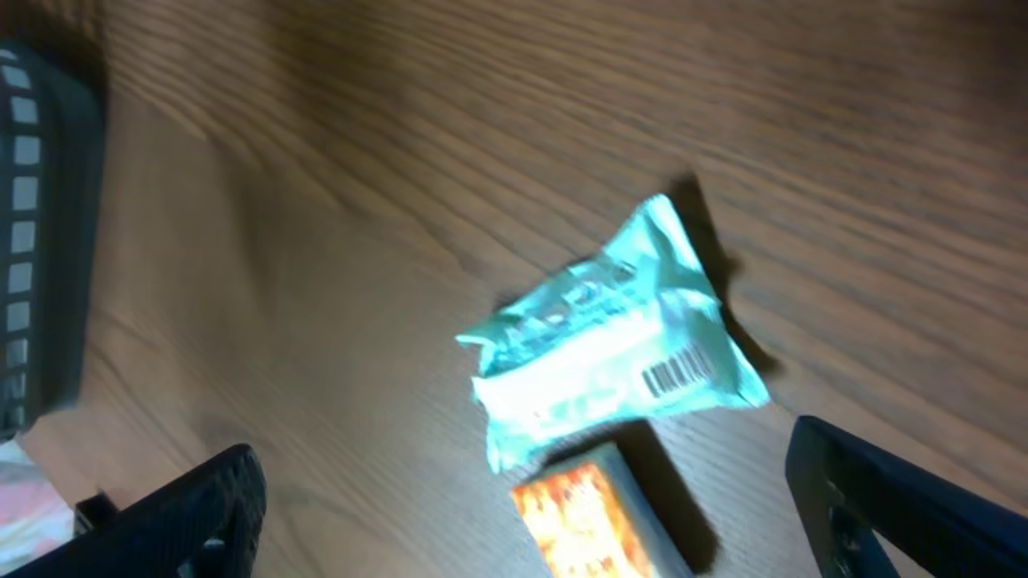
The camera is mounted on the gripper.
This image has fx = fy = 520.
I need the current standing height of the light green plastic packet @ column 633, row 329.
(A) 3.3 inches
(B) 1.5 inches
B
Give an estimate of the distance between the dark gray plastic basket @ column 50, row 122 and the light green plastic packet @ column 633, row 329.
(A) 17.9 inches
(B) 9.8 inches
A
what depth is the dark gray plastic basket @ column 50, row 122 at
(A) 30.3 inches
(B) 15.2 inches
B
